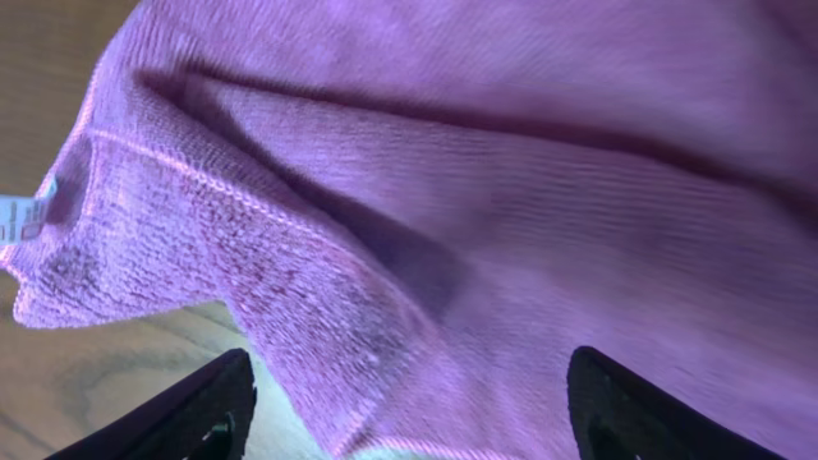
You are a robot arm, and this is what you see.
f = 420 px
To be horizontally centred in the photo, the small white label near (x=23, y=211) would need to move right.
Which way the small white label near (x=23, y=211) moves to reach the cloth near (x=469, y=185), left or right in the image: right.
